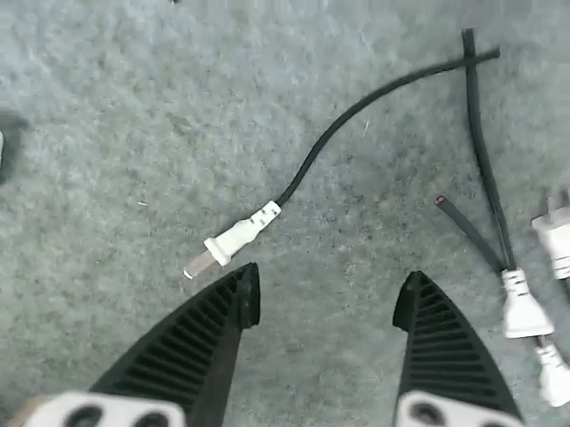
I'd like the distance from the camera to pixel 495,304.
The camera is separated from pixel 495,304 by 8.7 inches.
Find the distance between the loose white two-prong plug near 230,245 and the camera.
Seen from the camera, the loose white two-prong plug near 230,245 lies at a depth of 7.3 inches.
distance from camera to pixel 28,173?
From the lens, pixel 28,173 is about 7.1 inches away.
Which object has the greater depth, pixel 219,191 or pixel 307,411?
Of pixel 219,191 and pixel 307,411, the one with the larger depth is pixel 307,411.
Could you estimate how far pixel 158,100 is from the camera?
The distance from the camera to pixel 158,100 is 7.1 inches.
